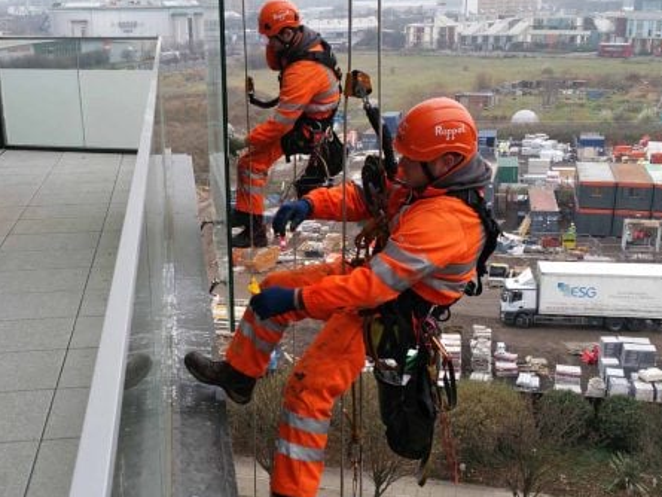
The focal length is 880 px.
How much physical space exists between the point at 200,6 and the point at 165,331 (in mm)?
4266

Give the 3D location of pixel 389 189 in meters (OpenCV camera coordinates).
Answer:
(0.26, -0.26, 3.96)

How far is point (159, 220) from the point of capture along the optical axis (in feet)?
14.9

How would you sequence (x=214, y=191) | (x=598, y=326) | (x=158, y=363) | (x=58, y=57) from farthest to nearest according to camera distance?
(x=598, y=326) > (x=58, y=57) > (x=214, y=191) > (x=158, y=363)

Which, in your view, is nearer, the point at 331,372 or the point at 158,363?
the point at 158,363

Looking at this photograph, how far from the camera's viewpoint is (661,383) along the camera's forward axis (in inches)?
1441

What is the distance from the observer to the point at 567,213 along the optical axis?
5053cm

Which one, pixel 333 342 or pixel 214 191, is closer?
pixel 333 342

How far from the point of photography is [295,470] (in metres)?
3.47

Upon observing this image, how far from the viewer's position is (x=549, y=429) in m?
28.1

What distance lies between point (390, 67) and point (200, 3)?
14.6 feet

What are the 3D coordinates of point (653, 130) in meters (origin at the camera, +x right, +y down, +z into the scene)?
(21.16, -7.76, 59.27)

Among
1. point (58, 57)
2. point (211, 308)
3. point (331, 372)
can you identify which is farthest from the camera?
point (58, 57)

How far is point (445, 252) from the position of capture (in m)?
3.30

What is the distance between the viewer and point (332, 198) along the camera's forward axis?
405 centimetres

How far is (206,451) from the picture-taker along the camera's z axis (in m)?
3.80

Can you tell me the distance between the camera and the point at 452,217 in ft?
11.0

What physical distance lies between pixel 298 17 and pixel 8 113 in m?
6.15

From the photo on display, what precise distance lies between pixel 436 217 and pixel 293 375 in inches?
34.5

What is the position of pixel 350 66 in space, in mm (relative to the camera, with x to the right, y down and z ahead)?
(88, -844, 4102)

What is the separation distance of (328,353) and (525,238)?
47.5m

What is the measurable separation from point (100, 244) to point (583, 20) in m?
51.7

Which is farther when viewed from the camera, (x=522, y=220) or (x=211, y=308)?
(x=522, y=220)
